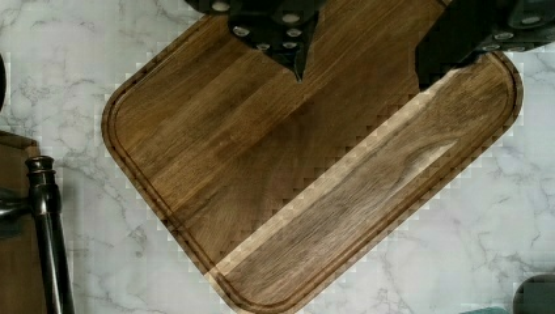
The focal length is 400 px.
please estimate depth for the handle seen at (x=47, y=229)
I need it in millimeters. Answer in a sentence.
The camera is separated from the handle seen at (x=47, y=229) by 372 millimeters.
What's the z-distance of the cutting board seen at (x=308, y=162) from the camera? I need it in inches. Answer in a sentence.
The cutting board seen at (x=308, y=162) appears at a camera distance of 17.0 inches.
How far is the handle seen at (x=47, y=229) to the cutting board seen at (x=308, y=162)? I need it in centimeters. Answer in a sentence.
Going straight from the handle seen at (x=47, y=229) to the cutting board seen at (x=308, y=162) covers 25.7 centimeters.
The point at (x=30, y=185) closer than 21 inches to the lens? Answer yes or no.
yes
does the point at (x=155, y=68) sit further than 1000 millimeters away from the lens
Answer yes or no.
no
